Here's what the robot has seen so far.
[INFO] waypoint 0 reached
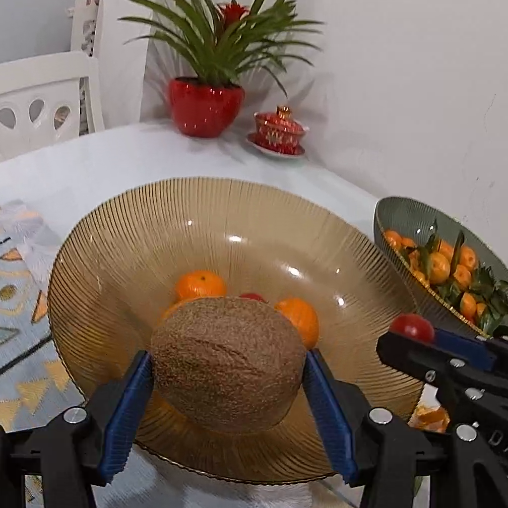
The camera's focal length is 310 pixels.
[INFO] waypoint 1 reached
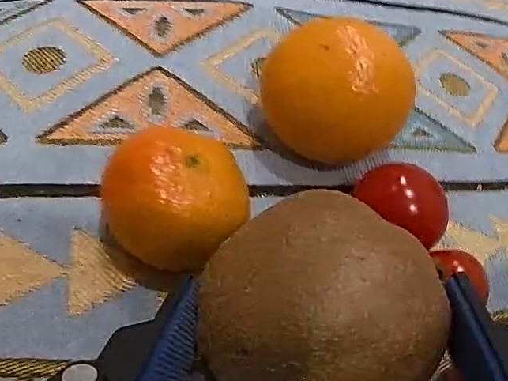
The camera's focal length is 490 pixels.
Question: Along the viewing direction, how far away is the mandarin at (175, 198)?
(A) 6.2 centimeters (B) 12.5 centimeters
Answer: (B) 12.5 centimeters

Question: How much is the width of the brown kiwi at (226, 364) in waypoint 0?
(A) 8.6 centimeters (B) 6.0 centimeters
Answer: (B) 6.0 centimeters

